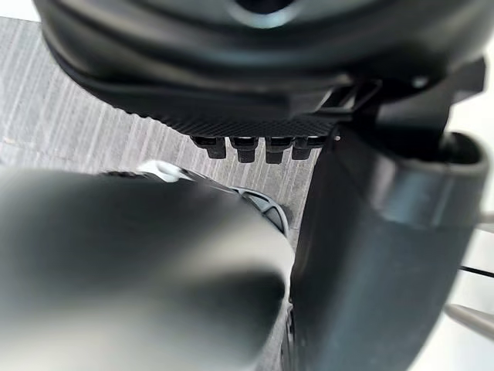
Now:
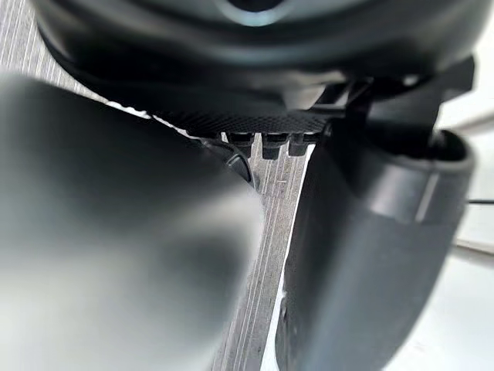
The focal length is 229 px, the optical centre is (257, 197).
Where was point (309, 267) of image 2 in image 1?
on the gripper
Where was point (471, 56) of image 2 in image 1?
on the gripper
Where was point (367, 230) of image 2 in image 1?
moved
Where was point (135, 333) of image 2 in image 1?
out of view
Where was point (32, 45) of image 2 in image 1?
hidden
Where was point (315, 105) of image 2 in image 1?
on the gripper
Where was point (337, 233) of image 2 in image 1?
on the gripper
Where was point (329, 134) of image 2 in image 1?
on the gripper
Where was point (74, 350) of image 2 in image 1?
out of view
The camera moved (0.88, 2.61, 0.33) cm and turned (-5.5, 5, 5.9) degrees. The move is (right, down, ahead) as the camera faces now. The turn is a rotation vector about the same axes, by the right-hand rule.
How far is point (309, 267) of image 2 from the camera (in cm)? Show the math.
In image 1: it moves with the camera, so can't triangulate
Depth by eye ≈ 6.2 cm
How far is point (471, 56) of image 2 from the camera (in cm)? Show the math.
In image 1: it moves with the camera, so can't triangulate
Depth by eye ≈ 4.3 cm
